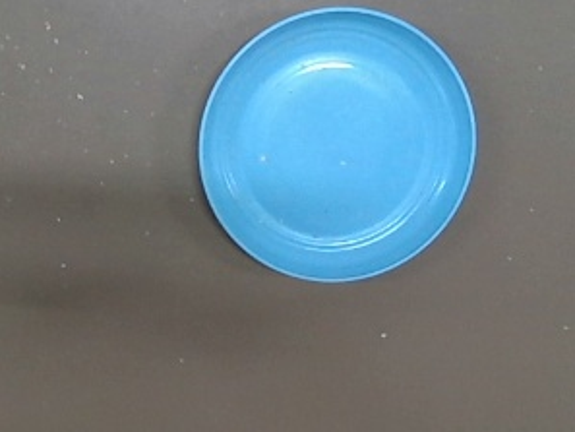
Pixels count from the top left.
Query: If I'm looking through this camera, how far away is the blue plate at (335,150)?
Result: 552 millimeters.
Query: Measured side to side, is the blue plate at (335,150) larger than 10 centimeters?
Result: yes
